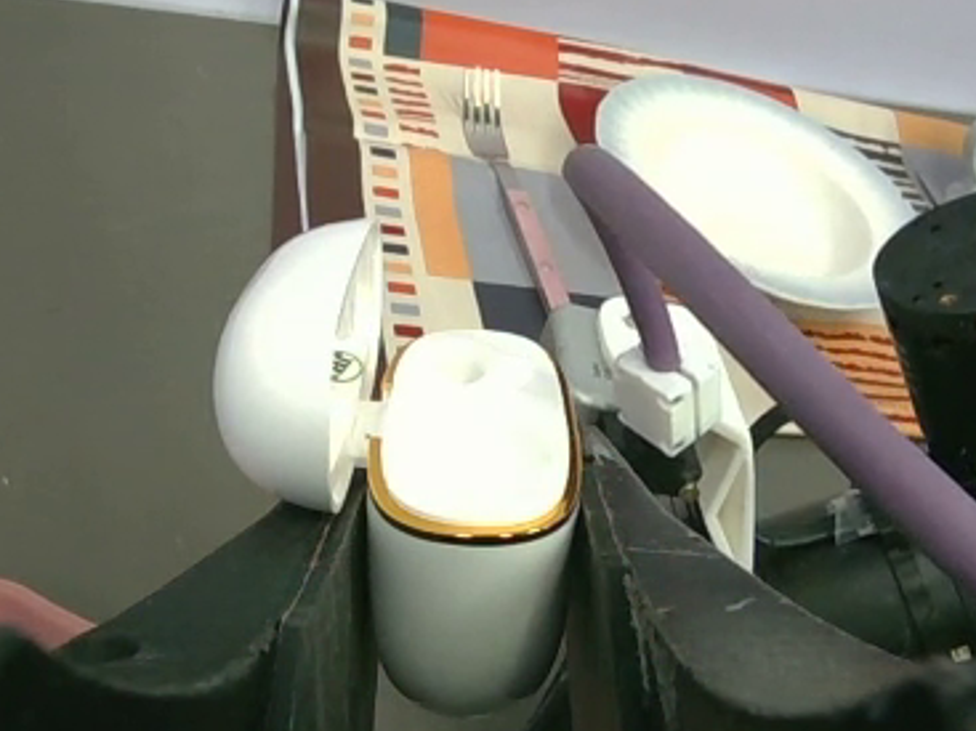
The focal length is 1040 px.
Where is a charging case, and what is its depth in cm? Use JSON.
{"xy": [466, 445], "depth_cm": 11.1}
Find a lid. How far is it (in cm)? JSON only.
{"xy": [301, 338], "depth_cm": 10.1}
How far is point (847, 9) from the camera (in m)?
0.799
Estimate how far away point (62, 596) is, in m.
0.346
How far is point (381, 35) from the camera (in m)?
0.641
